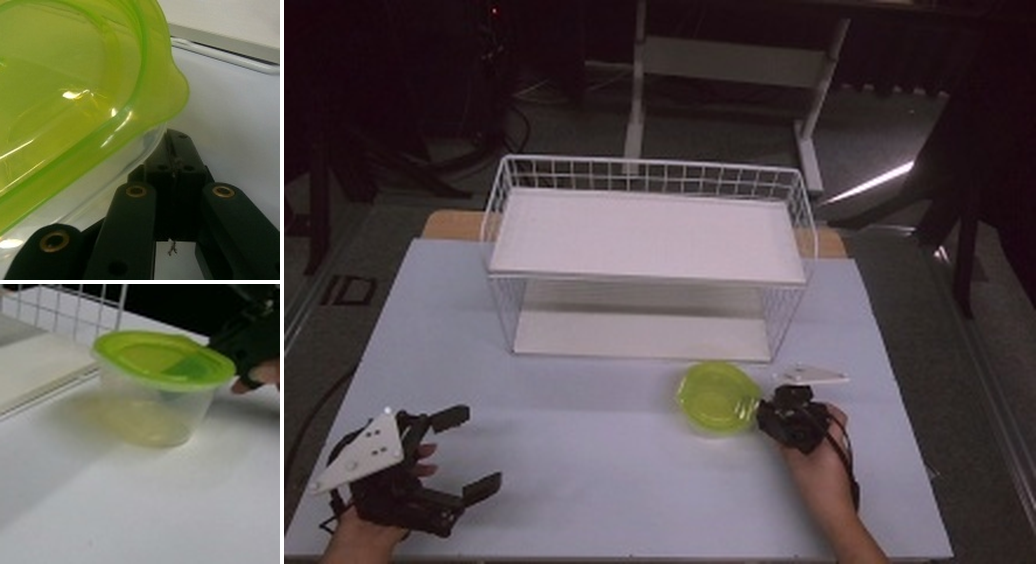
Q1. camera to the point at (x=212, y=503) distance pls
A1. About 0.340 m from the camera.

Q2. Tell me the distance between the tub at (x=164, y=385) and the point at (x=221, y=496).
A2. About 0.086 m, straight-line.

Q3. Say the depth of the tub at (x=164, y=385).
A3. That's 0.360 m.

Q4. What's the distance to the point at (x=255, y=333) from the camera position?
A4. About 0.419 m.

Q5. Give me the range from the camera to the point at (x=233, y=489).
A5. 0.361 m from the camera.

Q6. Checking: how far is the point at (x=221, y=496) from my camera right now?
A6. I'd estimate 0.350 m.

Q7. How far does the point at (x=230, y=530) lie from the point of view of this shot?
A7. About 0.318 m from the camera.

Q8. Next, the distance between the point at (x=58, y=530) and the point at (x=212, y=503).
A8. Somewhere around 0.111 m.

